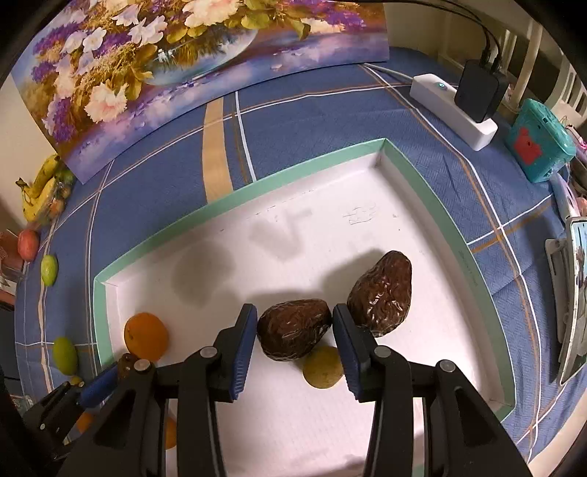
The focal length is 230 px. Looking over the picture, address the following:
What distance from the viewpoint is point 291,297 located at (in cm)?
14.6

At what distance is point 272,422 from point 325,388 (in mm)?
44

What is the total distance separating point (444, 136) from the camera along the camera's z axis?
0.572ft

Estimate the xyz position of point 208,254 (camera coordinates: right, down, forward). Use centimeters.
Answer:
(-6.6, 0.2, 16.7)

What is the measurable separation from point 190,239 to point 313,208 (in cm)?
10.1

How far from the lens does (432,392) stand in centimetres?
5.9

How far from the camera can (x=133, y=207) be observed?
0.203 meters

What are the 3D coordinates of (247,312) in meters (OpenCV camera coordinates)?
(-0.022, 0.030, 0.106)

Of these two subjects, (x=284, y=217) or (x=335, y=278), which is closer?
(x=335, y=278)

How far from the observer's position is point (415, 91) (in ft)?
0.624

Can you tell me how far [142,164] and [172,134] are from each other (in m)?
0.056

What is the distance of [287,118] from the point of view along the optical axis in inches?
8.05

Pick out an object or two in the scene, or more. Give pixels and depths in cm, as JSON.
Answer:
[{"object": "power strip", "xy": [451, 110], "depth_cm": 16.2}, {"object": "small yellow-green fruit", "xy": [323, 369], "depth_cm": 10.9}]

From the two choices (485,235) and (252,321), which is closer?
(252,321)

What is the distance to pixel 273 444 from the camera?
112mm

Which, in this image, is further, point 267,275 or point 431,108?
point 431,108

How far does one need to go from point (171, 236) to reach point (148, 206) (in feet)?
0.247

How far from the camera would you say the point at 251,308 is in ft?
0.363
